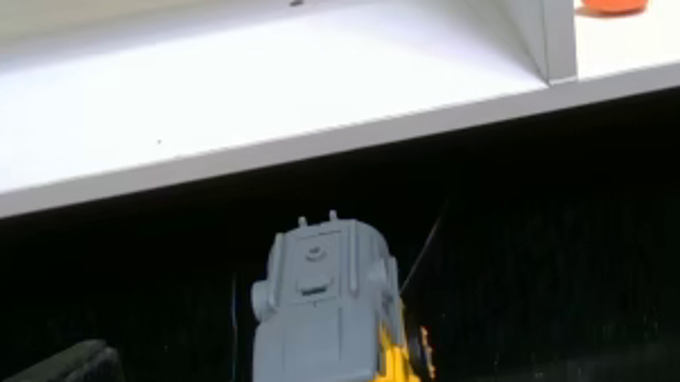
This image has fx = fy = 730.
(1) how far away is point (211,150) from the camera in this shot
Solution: approx. 0.312 meters
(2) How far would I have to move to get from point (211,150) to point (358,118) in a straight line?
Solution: approx. 0.062 meters
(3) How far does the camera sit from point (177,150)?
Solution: approx. 0.317 meters
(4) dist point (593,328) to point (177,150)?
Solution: approx. 0.192 meters
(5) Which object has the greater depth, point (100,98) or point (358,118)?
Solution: point (100,98)
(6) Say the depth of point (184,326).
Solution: approx. 0.366 meters
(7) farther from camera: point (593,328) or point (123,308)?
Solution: point (123,308)
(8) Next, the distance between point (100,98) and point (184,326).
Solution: approx. 0.121 meters
